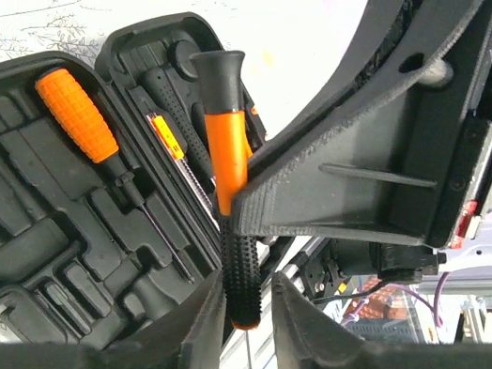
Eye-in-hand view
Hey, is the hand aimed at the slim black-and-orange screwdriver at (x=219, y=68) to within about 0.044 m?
No

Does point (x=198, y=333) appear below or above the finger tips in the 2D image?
Below

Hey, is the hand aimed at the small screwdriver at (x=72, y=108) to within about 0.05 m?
No

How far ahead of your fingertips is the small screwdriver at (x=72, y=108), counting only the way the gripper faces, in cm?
13.4 cm

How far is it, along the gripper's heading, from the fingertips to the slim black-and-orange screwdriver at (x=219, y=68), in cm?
1.4 cm

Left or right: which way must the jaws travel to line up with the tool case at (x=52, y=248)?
Left

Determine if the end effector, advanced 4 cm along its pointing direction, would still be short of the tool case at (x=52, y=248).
Yes

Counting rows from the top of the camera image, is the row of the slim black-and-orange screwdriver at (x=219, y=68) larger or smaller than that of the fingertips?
Smaller

